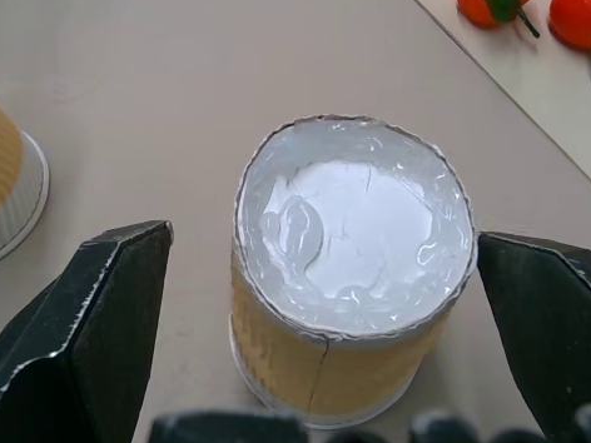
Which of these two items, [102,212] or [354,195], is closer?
[354,195]

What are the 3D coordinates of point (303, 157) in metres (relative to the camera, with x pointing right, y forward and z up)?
(0.002, 0.120, 0.016)

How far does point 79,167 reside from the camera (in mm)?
214

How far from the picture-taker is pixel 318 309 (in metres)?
0.10

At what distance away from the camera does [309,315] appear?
95 millimetres

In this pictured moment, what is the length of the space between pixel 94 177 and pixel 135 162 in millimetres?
19

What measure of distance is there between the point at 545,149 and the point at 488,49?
0.07 meters

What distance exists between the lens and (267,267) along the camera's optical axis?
102 millimetres

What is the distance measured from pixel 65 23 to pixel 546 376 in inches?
10.69

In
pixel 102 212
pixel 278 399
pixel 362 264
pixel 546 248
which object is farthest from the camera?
pixel 102 212

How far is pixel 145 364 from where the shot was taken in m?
0.08

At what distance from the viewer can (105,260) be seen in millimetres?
71

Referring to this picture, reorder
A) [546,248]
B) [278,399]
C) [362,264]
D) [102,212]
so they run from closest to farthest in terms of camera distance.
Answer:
[546,248], [362,264], [278,399], [102,212]

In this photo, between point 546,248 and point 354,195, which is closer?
point 546,248

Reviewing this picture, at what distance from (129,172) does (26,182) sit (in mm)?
41

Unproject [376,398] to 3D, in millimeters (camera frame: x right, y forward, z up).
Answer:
(22, 136, -48)

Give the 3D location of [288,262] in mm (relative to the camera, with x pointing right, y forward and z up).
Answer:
(-1, 100, -8)

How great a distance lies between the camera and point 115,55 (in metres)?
0.25

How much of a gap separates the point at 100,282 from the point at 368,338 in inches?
2.06

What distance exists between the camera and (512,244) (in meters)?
0.09

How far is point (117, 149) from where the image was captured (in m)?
0.22

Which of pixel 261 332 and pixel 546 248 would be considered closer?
pixel 546 248
